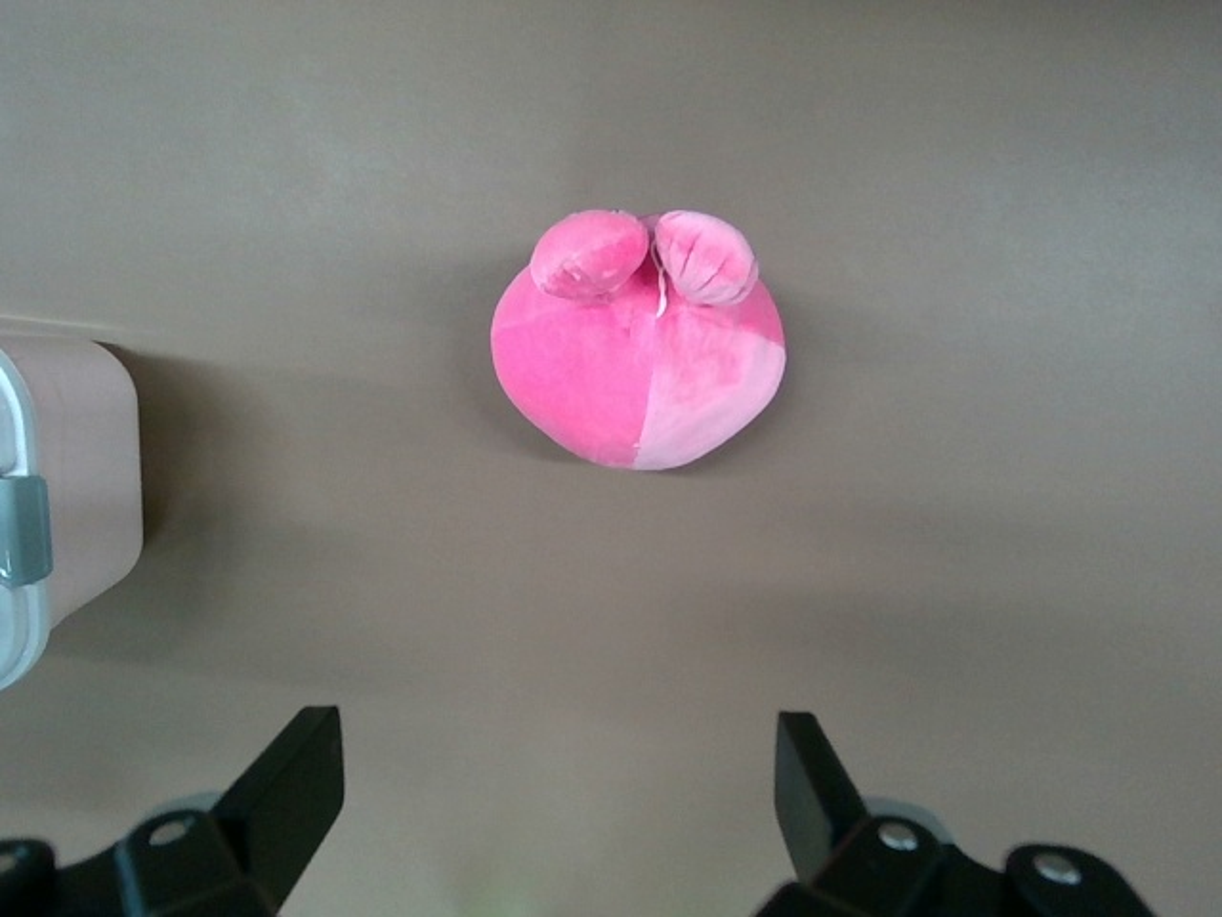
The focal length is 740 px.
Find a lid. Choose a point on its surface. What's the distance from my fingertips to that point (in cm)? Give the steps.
Where the fingertips would meet: at (567, 730), depth ≈ 16.4 cm
Lid: at (23, 491), depth ≈ 41.2 cm
Forward = object depth - fingertip depth = 41.2 - 16.4 = 24.8 cm
Right of the fingertips ≈ -32.2 cm
Down from the fingertips ≈ -4.3 cm
Straight-line distance = sqrt(forward^2 + right^2 + down^2) = sqrt(24.8^2 + (-32.2)^2 + (-4.3)^2) = 40.9 cm
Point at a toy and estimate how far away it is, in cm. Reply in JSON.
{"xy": [638, 339], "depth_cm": 39.3}
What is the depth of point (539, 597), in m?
0.584
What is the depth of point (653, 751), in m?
0.609
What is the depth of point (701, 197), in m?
0.518
